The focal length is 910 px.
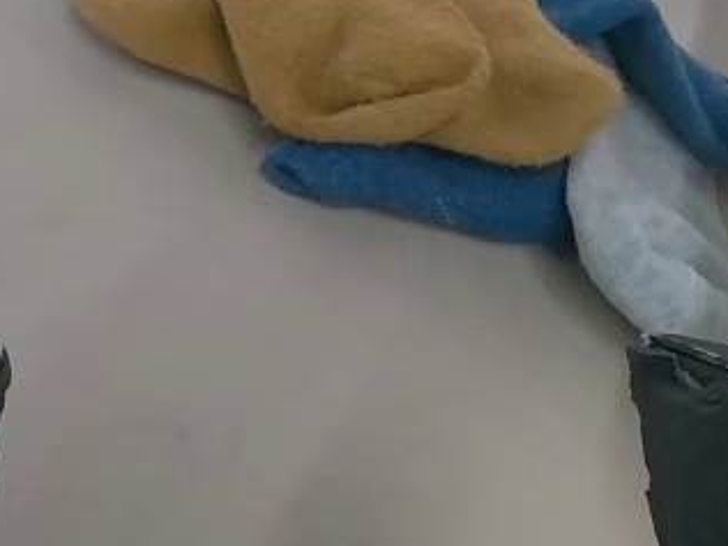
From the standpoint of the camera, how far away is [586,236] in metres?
0.273

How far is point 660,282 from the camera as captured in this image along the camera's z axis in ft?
0.871

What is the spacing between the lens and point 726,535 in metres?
0.083

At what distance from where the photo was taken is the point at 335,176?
25.6cm

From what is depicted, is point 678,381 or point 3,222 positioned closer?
point 678,381

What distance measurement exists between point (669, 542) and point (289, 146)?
183mm

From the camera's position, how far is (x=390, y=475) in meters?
0.207

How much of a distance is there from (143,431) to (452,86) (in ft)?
0.449

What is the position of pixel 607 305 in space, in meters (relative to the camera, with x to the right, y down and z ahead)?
(0.071, 0.010, 0.280)

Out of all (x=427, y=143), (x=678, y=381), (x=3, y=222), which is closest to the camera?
(x=678, y=381)

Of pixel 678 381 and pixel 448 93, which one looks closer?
pixel 678 381

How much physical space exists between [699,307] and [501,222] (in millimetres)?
58

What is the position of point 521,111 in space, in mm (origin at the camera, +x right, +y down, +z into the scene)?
(45, -47, 274)

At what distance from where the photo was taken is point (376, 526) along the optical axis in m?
0.196

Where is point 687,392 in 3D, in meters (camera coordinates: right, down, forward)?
(0.030, 0.011, 0.091)

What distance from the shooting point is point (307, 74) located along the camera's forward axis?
26.2 cm

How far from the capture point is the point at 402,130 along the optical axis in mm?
260

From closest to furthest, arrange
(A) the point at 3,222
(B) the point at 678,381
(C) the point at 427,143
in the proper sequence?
(B) the point at 678,381, (A) the point at 3,222, (C) the point at 427,143

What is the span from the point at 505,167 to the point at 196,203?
0.096 metres

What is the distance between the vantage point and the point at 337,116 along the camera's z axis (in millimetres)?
255

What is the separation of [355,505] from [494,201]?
11.2 cm

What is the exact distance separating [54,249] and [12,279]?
0.014 m
